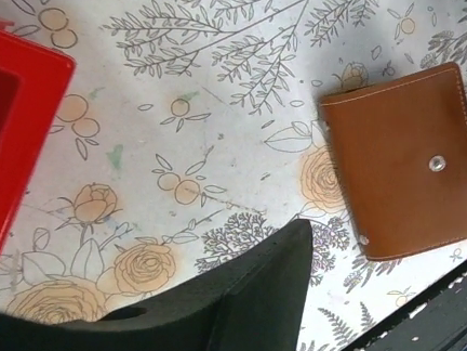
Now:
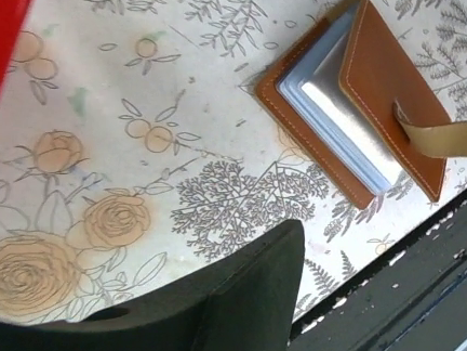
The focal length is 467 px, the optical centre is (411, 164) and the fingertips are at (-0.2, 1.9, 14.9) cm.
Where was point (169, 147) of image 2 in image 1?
[196, 199]
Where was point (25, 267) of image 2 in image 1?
[58, 309]
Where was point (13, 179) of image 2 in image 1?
[54, 227]
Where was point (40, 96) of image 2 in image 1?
[83, 152]
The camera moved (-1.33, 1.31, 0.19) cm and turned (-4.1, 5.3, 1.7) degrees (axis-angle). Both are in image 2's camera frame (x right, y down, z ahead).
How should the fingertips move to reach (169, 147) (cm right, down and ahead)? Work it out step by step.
Match in image 1: (196, 199)
Lens distortion: small
Without the rotation = (196, 199) rotated by (4.1, -5.3, -1.7) degrees = (143, 174)
Parallax in y = 174 − 147 = 27 px
Pixels from centre = 174 − 164 = 10 px
Depth = (focal length × move down − pixels from centre × move ahead) ÷ parallax = (467 × 1.31 − 10 × 0.19) ÷ 27 = (611.77 − 1.9) ÷ 27 = 609.87 ÷ 27 = 22.6 cm
Right of the camera = (x − centre x) × depth ÷ focal length = (169 − 411) × 22.6 ÷ 467 = -11.7 cm
Down from the camera = (y − centre y) × depth ÷ focal length = (147 − 164) × 22.6 ÷ 467 = -0.8 cm
From the fingertips = (right, down, depth) − fingertips = (-11.7, -0.8, 22.6) − (-0.2, 1.9, 14.9) = (-11.5, -2.7, 7.7) cm
Between the fingers? no
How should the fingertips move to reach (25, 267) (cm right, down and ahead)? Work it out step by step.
Match in image 1: (58, 309)
Lens distortion: small
Without the rotation = (58, 309) rotated by (4.1, -5.3, -1.7) degrees = (-2, 294)
Parallax in x = -2 − 25 = -27 px
Pixels from centre = -2 − 411 = -413 px
Depth = (focal length × move right − pixels from centre × move ahead) ÷ parallax = (467 × (-1.33) − (-413) × 0.19) ÷ (-27) = (-621.11 − (-78.47)) ÷ (-27) = -542.64 ÷ (-27) = 20.1 cm
Right of the camera ≈ -16.9 cm
Down from the camera ≈ 4.5 cm
From the fingertips = (right, down, depth) − fingertips = (-16.9, 4.5, 20.1) − (-0.2, 1.9, 14.9) = (-16.7, 2.6, 5.2) cm
Between the fingers? no
